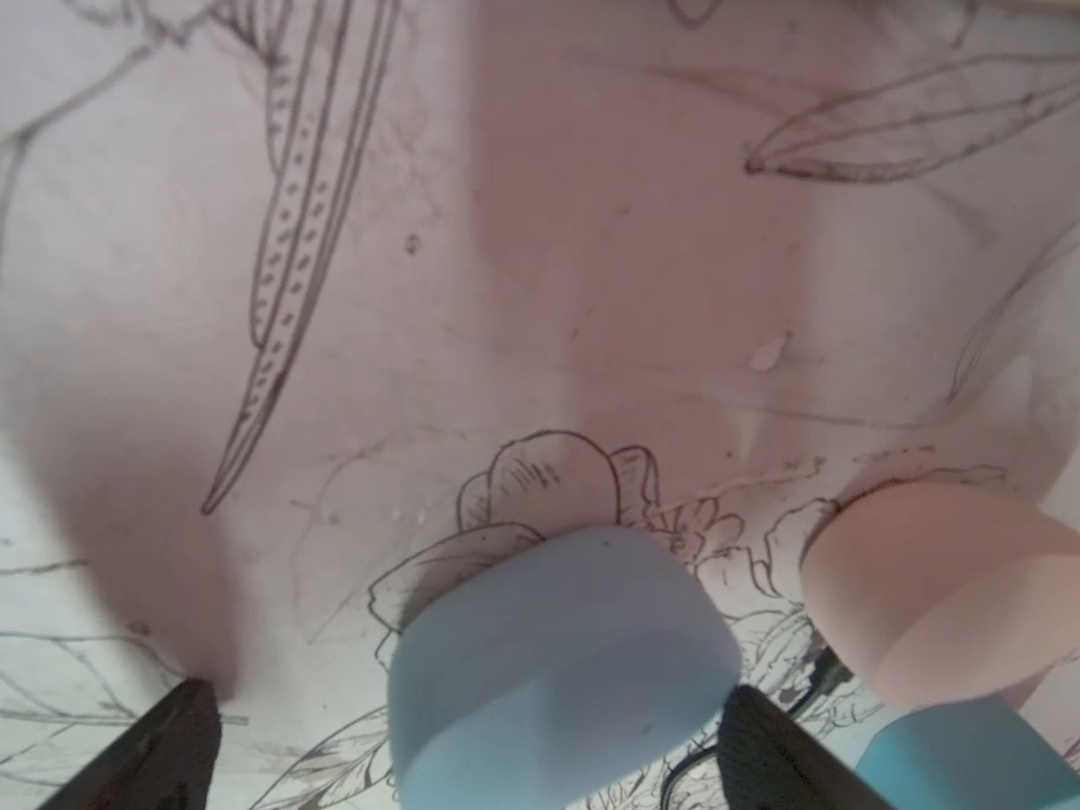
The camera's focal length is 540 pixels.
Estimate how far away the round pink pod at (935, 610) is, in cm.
9.9
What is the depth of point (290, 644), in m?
0.10
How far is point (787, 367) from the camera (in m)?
0.09
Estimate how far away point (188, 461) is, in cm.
7.5
